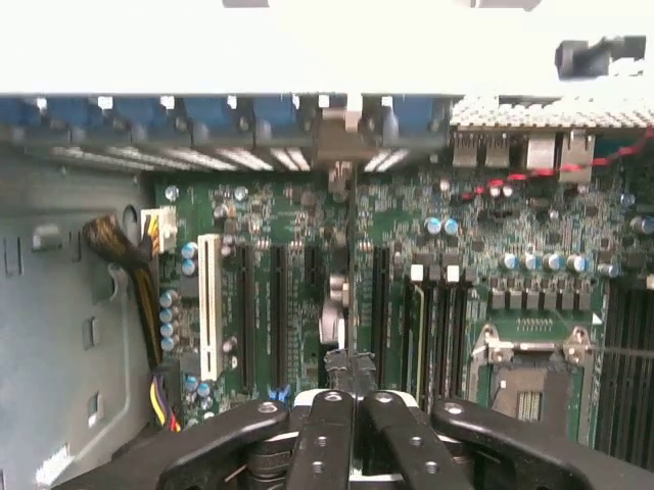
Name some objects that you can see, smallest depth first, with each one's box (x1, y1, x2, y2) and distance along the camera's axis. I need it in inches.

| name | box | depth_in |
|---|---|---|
| black plastic part | [431, 400, 654, 490] | 3.3 |
| black plastic part | [54, 401, 288, 490] | 3.3 |
| black cable bundle | [83, 215, 162, 370] | 7.0 |
| black plastic part | [371, 247, 390, 386] | 9.2 |
| black plastic part | [154, 357, 182, 416] | 9.3 |
| black plastic part | [305, 245, 324, 292] | 9.3 |
| black plastic part | [236, 245, 256, 391] | 9.3 |
| black plastic part | [270, 245, 288, 388] | 9.4 |
| black plastic part | [401, 277, 414, 392] | 9.5 |
| green motherboard | [156, 158, 651, 444] | 9.6 |

